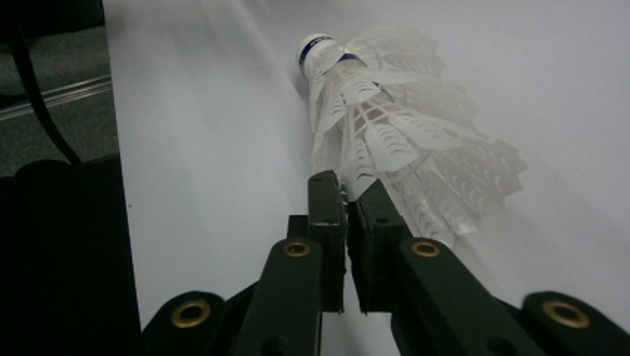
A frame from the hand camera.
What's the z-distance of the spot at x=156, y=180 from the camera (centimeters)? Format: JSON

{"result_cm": 15.4}

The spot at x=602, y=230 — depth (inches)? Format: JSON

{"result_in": 5.3}

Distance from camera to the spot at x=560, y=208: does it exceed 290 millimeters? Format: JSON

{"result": false}

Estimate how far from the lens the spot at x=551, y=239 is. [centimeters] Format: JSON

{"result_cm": 13.4}

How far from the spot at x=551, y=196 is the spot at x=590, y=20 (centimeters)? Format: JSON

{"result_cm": 16.7}

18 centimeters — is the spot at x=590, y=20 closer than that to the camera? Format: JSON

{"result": false}

